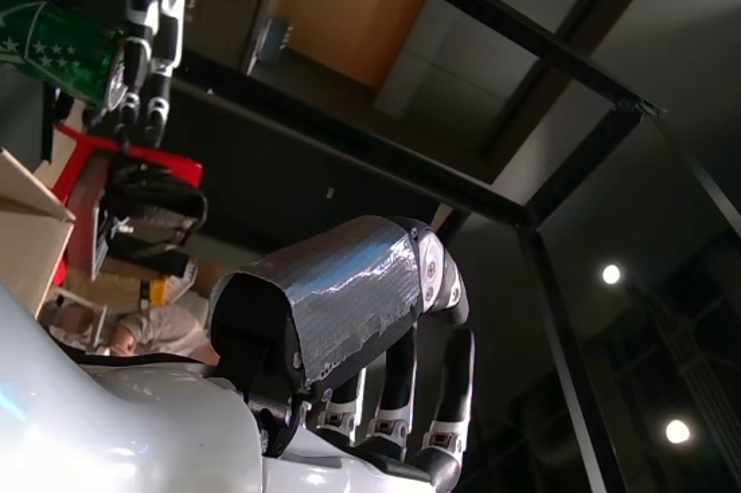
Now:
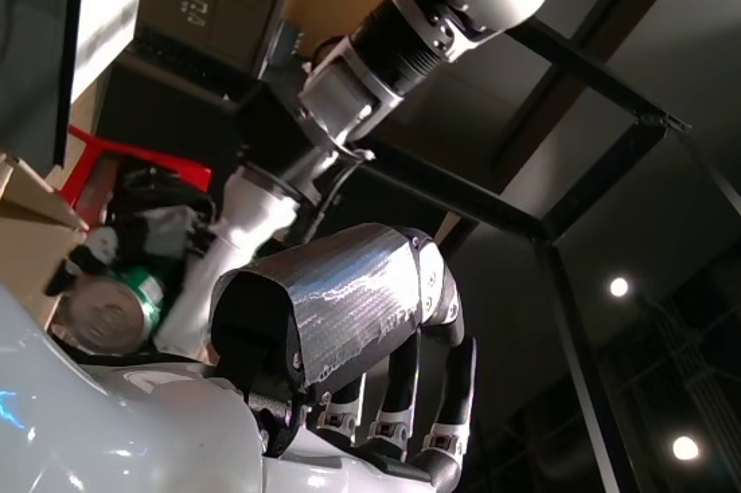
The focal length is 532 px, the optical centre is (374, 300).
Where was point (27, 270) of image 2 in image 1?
[16, 261]
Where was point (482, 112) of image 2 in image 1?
[471, 103]
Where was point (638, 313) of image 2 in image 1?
[630, 301]
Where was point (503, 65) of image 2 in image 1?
[491, 58]
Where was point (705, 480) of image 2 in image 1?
[698, 462]
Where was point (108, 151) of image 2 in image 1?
[98, 148]
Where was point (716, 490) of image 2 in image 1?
[709, 474]
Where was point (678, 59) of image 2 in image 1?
[665, 47]
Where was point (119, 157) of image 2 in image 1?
[109, 155]
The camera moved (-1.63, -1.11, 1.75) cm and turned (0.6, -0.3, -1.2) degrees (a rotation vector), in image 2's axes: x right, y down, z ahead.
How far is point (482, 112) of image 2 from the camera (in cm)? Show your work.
Match in image 1: (471, 103)
Lens distortion: small
With the camera's turn undone = (471, 103) rotated by (-0.6, 0.3, 1.2) degrees = (478, 111)
Shift in x = 478 - 482 = -4 px, too small to triangulate
Estimated depth ≈ 301.7 cm
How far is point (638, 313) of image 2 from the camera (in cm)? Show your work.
Match in image 1: (630, 301)
Lens distortion: small
With the camera's turn undone = (630, 301) rotated by (-0.6, 0.3, 1.2) degrees = (633, 312)
Shift in x = 633 - 638 = -5 px, too small to triangulate
Estimated depth ≈ 402.4 cm
